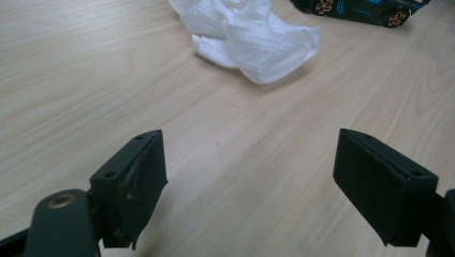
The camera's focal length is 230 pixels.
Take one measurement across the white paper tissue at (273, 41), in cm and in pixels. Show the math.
Real size ≈ 9.3 cm
Edges: (193, 41), (318, 41)
Apparent size = 318 − 193 = 125 px
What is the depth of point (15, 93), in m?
0.130
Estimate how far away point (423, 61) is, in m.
0.242
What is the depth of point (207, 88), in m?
0.161
